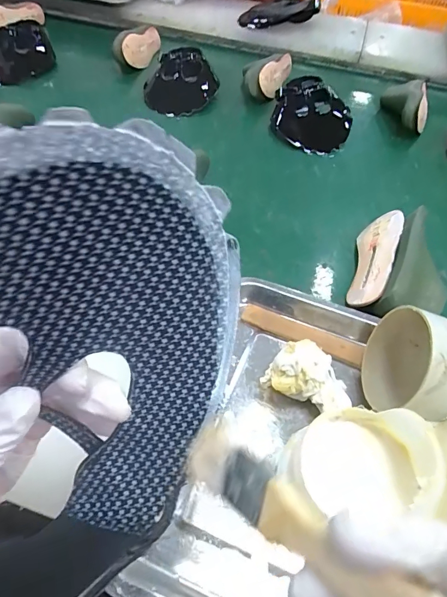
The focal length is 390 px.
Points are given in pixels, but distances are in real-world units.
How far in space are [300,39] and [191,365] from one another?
1.000 metres

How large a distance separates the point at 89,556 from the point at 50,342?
0.101 metres

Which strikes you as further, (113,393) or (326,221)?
(326,221)

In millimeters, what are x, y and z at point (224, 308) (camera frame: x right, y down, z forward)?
(0, 5, 177)

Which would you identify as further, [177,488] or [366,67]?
[366,67]

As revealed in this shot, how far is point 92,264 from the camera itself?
0.473 feet

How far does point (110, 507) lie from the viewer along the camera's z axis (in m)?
0.196

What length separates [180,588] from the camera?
0.811ft

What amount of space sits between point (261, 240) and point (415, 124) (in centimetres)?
43.0

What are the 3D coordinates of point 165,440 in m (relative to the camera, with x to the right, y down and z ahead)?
(-0.029, 0.072, 0.196)

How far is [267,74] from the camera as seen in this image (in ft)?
2.518

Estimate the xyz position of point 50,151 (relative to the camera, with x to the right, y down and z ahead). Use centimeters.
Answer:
(-5.2, -4.5, 11.7)

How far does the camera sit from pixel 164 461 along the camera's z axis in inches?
7.76

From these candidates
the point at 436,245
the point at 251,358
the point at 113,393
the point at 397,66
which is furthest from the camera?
the point at 397,66

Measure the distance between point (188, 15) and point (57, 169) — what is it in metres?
1.122

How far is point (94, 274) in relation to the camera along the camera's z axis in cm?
14.7

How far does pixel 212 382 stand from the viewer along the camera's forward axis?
0.190 metres

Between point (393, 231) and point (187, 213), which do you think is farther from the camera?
point (393, 231)

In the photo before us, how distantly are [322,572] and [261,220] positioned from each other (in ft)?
1.625

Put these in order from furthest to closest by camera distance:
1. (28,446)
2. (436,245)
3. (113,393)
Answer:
(436,245), (28,446), (113,393)

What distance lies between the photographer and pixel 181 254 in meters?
0.158

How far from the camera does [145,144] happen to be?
12.9cm

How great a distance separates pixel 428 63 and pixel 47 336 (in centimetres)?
109.3
